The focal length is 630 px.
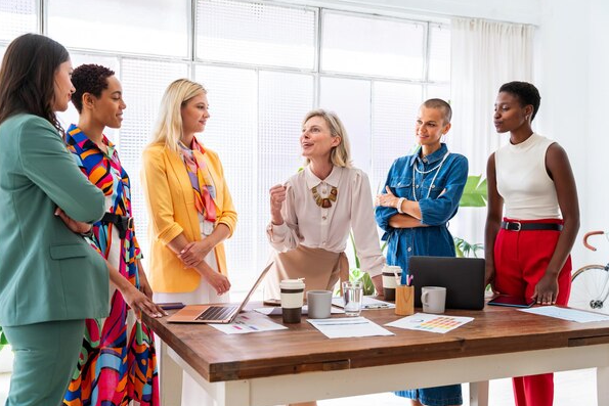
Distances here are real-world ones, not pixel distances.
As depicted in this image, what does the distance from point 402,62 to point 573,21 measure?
1.65 m

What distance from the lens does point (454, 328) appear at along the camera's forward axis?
1898mm

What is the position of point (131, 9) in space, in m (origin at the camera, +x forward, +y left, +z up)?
(4.79, 1.31, 1.47)

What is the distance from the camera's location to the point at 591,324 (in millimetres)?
2012

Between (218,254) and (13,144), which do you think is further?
(218,254)

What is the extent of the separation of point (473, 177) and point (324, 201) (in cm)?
300

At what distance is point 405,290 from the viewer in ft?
6.99

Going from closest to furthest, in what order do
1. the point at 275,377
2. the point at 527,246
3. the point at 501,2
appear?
the point at 275,377 → the point at 527,246 → the point at 501,2

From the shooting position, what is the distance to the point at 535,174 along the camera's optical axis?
272cm

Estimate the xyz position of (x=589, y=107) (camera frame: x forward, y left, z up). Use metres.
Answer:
(5.94, -2.66, 0.89)

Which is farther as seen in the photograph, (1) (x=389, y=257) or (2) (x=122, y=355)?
(1) (x=389, y=257)

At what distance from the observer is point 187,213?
278 centimetres

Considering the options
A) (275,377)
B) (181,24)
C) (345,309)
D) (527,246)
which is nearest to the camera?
(275,377)

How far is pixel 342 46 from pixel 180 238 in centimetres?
339

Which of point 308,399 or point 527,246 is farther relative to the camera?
point 527,246

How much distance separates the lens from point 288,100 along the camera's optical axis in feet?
17.7

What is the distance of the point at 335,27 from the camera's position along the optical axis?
555cm

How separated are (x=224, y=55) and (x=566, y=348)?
3868 millimetres

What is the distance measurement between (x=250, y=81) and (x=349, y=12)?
3.72 ft

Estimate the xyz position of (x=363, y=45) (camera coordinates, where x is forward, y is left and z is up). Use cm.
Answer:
(567, -53, 141)

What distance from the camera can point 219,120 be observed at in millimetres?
5123

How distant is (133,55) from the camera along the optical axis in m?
4.80

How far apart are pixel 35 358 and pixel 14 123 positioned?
656mm
